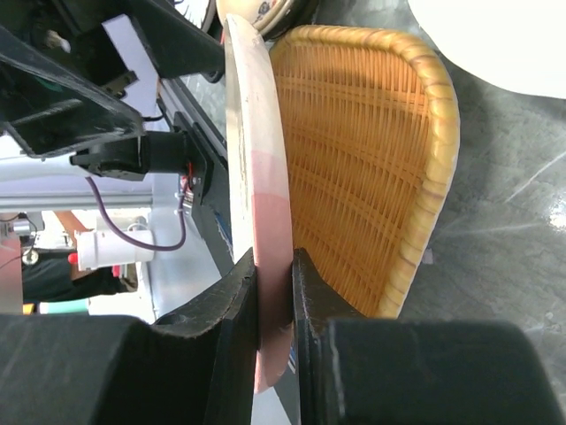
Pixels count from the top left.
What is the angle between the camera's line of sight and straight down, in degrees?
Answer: 60
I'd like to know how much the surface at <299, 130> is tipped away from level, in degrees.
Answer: 11
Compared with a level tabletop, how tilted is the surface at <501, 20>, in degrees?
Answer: 19
